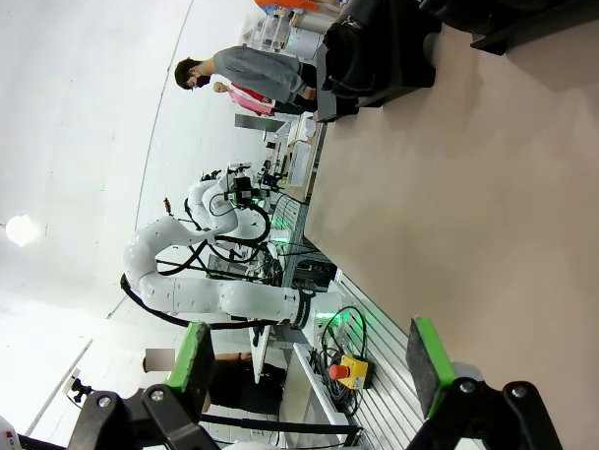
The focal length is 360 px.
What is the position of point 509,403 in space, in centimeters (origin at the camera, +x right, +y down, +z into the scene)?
(5.9, 5.0, 7.9)

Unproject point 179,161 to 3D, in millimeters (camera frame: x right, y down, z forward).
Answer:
(-1572, -829, 4456)

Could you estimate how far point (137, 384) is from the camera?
2886 millimetres

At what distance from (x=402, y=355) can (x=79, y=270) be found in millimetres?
4768

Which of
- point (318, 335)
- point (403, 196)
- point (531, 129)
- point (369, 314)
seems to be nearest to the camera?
point (531, 129)

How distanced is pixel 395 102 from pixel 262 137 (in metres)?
4.189

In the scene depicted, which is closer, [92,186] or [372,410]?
[372,410]

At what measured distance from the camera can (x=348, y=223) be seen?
86.3 centimetres

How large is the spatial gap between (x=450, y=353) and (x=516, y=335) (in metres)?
0.109

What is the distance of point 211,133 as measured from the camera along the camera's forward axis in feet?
14.869

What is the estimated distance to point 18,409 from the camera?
1930 mm

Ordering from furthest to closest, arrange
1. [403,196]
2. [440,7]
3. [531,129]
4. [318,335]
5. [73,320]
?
[73,320] > [318,335] > [403,196] > [531,129] > [440,7]

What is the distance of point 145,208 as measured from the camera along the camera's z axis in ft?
14.437

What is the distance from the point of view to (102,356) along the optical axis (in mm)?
3077

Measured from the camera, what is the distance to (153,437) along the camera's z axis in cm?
9.4

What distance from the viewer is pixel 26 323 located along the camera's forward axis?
3053mm

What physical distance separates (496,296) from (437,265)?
0.131 meters

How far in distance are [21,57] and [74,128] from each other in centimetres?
152.1

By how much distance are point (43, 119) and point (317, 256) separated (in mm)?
4211

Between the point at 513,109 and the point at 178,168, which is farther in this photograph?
the point at 178,168

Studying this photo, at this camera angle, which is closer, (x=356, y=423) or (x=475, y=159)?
(x=475, y=159)

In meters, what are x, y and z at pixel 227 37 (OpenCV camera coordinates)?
(-0.997, -2.609, 4.443)

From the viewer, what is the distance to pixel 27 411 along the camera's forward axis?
1.969 meters
